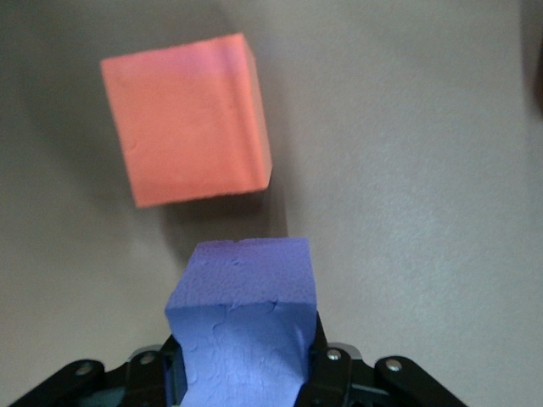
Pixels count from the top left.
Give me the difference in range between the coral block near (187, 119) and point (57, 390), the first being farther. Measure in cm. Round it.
4

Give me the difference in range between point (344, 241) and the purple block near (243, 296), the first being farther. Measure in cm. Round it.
8

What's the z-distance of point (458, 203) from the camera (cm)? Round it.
19

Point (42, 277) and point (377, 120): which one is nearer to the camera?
point (377, 120)

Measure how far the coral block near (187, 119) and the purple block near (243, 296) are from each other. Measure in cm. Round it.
7

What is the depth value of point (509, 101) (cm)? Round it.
17

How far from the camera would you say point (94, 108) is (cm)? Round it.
19

